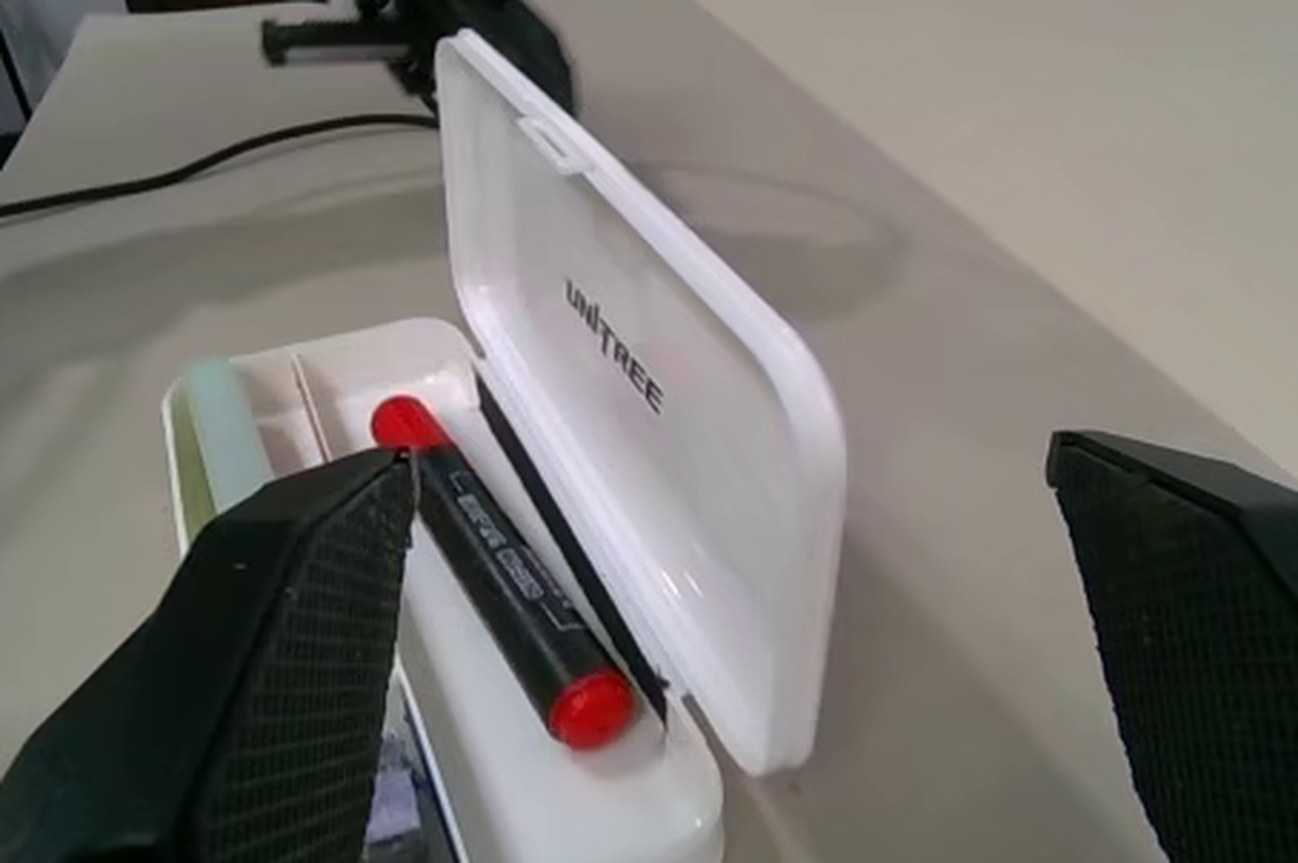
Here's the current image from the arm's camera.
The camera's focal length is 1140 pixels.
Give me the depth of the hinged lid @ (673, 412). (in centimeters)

Close to 21 cm.

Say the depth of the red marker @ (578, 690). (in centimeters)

I'd estimate 22 cm.

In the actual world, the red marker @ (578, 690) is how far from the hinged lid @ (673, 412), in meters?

Just about 0.06 m.

